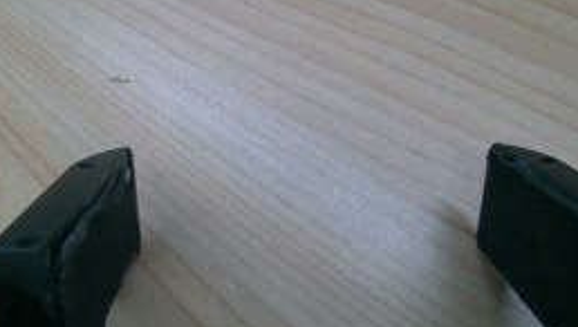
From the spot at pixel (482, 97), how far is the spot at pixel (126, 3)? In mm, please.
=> 101 millimetres
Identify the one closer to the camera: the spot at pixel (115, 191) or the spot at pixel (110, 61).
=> The spot at pixel (115, 191)
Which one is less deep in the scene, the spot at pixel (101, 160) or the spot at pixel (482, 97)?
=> The spot at pixel (101, 160)
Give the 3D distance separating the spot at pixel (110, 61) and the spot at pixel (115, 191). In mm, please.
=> 61 millimetres
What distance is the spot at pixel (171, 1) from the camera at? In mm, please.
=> 137 millimetres
